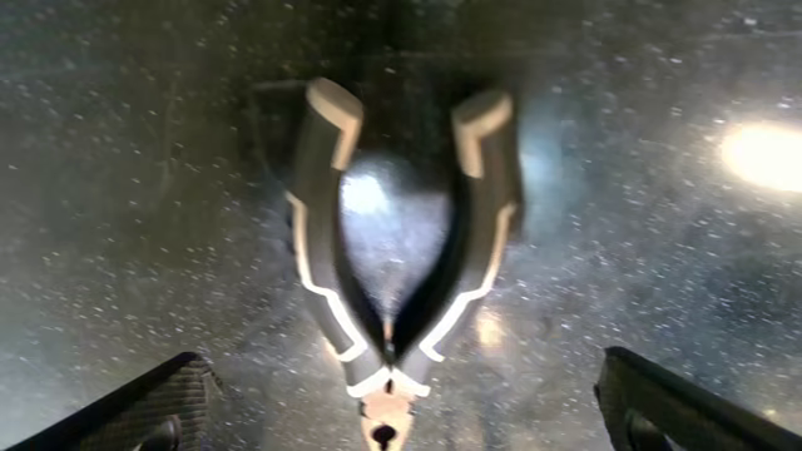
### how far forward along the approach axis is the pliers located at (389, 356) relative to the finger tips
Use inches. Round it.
1 in.

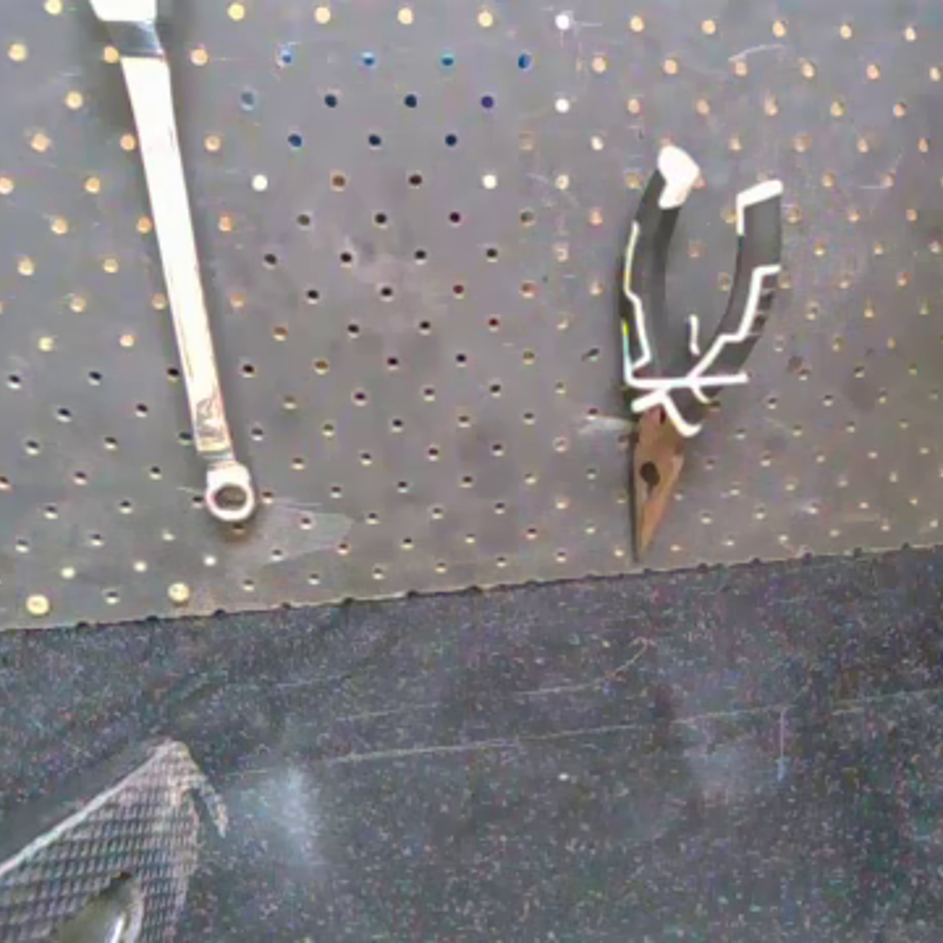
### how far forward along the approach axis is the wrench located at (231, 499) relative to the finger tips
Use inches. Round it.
8 in.

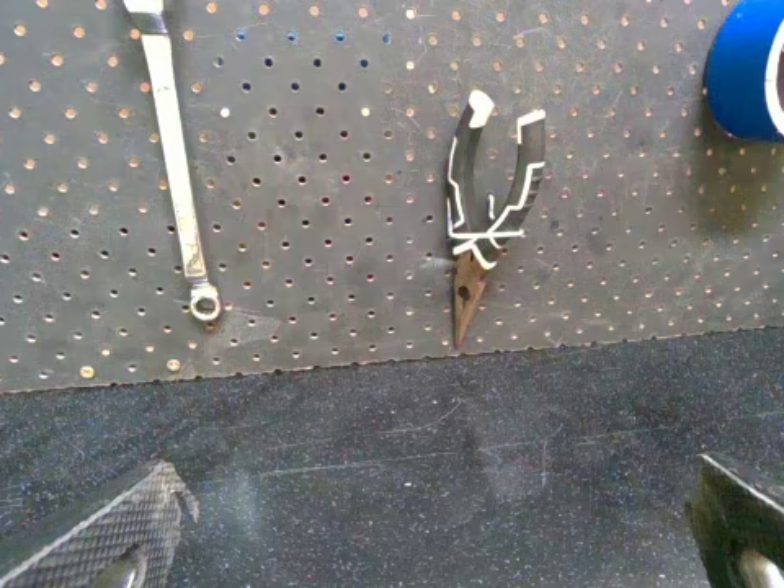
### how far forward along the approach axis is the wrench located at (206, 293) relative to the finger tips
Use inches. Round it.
8 in.

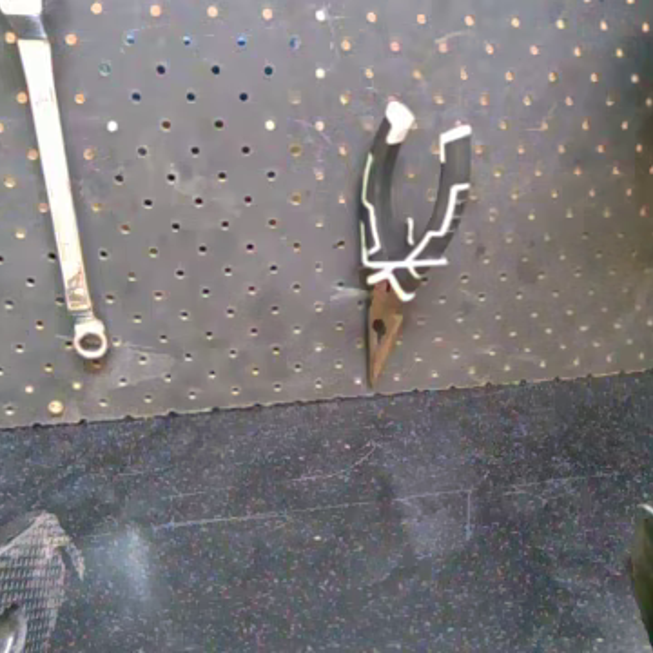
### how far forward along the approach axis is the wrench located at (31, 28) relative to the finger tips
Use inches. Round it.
8 in.

